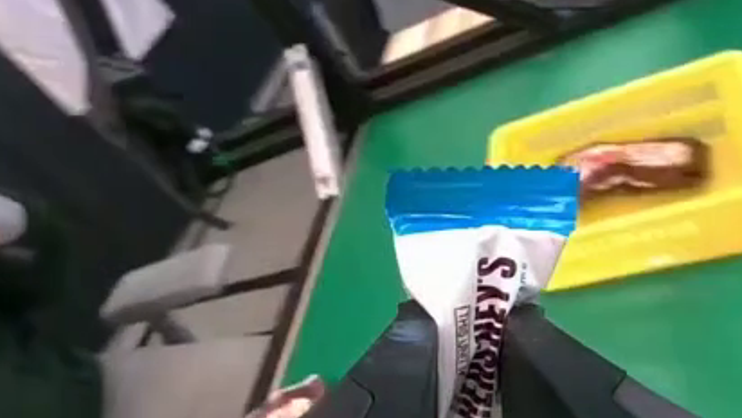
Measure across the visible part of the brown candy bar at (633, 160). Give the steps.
Real size ≈ 2.9 cm
Edge pixels: (632, 142), (636, 191)
Apparent size = √((636 − 632)² + (191 − 142)²) = 49 px
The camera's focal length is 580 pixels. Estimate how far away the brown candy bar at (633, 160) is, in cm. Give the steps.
Distance = focal length × real size / apparent size = 580 × 2.9 / 49 = 34.3 cm
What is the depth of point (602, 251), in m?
0.316
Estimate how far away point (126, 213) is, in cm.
215.2
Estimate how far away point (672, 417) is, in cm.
6.4
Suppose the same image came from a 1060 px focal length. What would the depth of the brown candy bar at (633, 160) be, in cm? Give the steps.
Distance = focal length × real size / apparent size = 1060 × 2.9 / 49 = 62.7 cm
